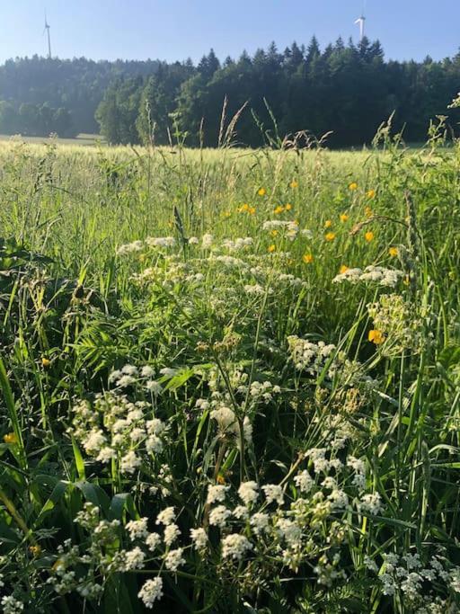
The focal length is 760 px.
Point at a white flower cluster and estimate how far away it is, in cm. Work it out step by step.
Pixel: (118, 430)
Opposite edges: (74, 416), (163, 444)
Span in pixels = √((163 − 74)² + (444 − 416)²) = 93 px
True span ≈ 8.0 cm
Distance = focal length × true span / span in pixels = 760 × 8.0 / 93 = 65.4 cm
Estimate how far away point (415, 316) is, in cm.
68.5
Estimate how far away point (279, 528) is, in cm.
59.2
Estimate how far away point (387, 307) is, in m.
0.713
